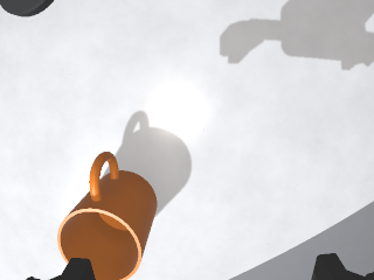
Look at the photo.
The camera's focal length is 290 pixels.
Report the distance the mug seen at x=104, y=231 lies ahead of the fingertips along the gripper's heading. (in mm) The fingertips would draw level with the mug seen at x=104, y=231 after a forward move of 193 millimetres.
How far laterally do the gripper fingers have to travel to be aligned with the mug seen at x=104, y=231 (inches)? The sideways correction needed to align the end effector with the mug seen at x=104, y=231 is 4.7 inches to the left.
